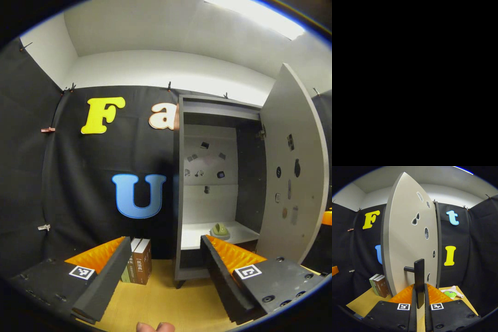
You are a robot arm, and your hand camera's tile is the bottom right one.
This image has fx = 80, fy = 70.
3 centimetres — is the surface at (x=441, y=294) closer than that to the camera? no
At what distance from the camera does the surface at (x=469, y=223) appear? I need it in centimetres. The depth is 58.5 centimetres.
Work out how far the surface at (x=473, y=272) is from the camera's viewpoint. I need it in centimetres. That's 53.6 centimetres.
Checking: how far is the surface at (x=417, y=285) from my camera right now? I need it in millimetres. 108 millimetres, roughly.
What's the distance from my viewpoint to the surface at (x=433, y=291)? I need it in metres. The surface at (x=433, y=291) sits about 0.095 metres away.
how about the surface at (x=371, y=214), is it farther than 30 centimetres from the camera yes
